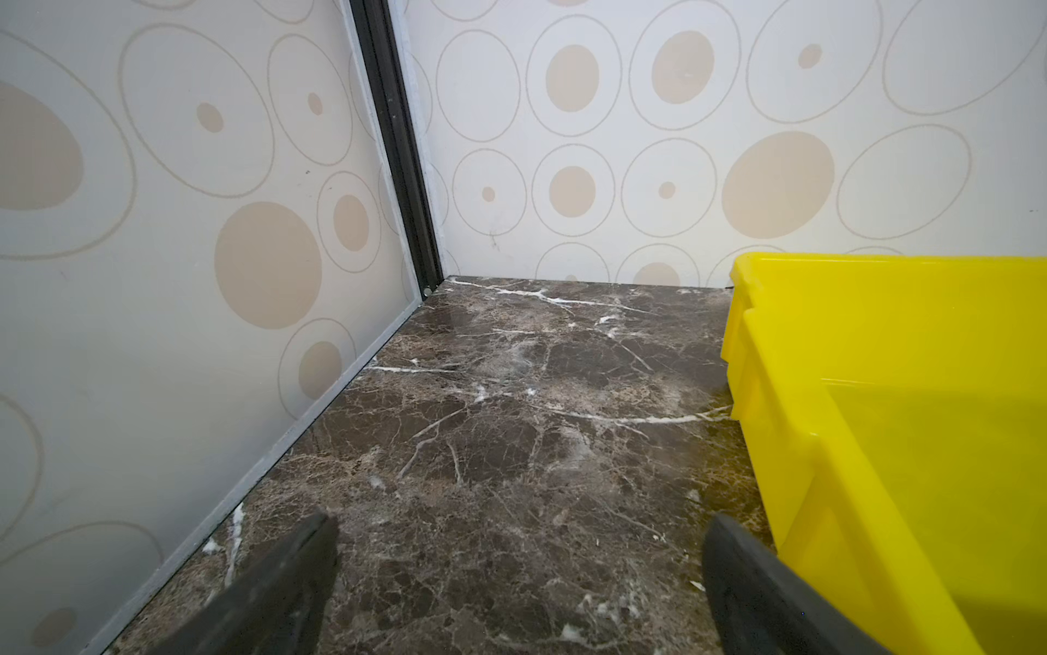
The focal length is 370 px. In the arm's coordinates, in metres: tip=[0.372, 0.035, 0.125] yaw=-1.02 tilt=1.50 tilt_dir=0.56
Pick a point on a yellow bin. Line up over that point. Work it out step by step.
Yellow bin: pixel (885, 358)
Where the gripper would land: below the image
Offset right in the image ≈ 0.264 m
Offset up in the image ≈ 0.161 m
Image right, in the arm's axes = (cos(yaw), sin(yaw)) = (cos(-1.02), sin(-1.02)) = (0.523, -0.852)
Image up, in the arm's axes = (-sin(yaw), cos(yaw)) = (0.852, 0.523)
Move = offset right × image right + offset up × image up = 0.264 × (0.523, -0.852) + 0.161 × (0.852, 0.523) = (0.275, -0.141) m
Target = tip + move = (0.372, 0.035) + (0.275, -0.141) = (0.647, -0.106) m
Distance to move = √(0.275² + (-0.141)²) = 0.309 m
Lined up to begin with (within 0.02 m)? 0.309 ≥ 0.02, so no
